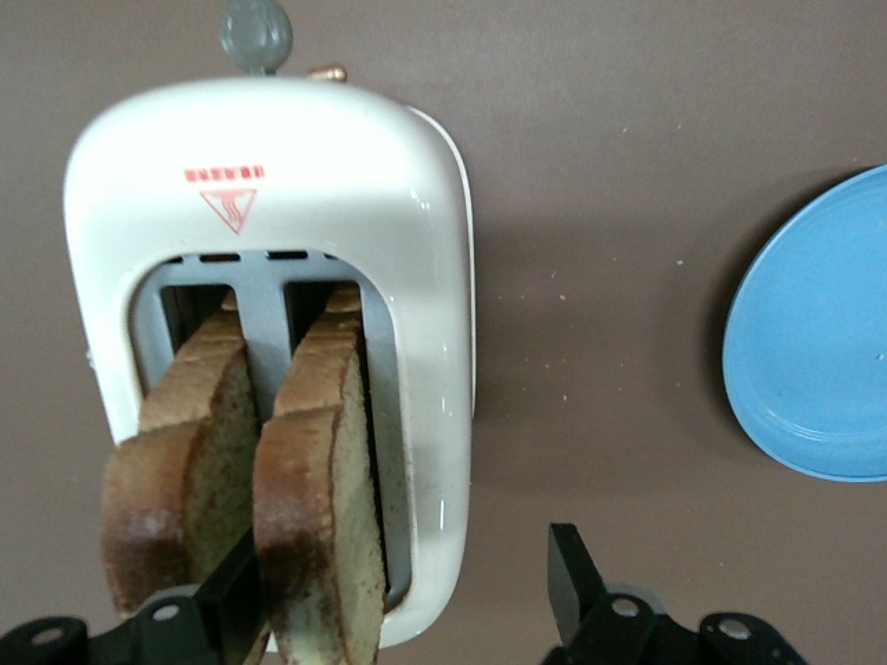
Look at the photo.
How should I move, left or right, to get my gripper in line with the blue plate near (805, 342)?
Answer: Right.
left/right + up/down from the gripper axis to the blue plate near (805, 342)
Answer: Right: 23.2 cm, up: 4.5 cm.
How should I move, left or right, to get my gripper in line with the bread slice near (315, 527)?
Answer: Left.
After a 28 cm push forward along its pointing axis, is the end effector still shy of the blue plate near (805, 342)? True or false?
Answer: False.
